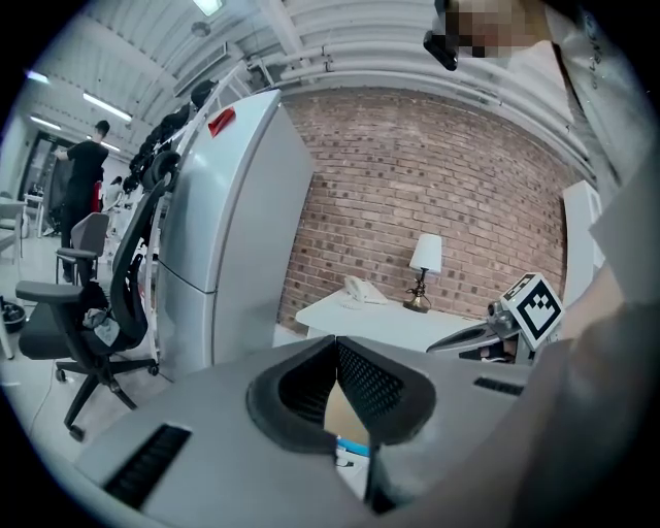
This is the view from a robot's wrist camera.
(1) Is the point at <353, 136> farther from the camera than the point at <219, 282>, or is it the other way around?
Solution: It's the point at <353, 136>.
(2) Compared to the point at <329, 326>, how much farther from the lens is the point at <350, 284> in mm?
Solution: It's 409mm deeper.
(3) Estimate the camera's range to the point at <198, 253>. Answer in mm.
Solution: 440mm from the camera.
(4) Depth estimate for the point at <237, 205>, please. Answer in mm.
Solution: 484mm or so.
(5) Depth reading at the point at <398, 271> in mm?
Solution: 857mm, roughly.
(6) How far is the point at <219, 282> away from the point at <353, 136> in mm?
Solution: Roughly 1241mm.
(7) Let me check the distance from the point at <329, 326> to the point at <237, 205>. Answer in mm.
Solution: It comes to 501mm.
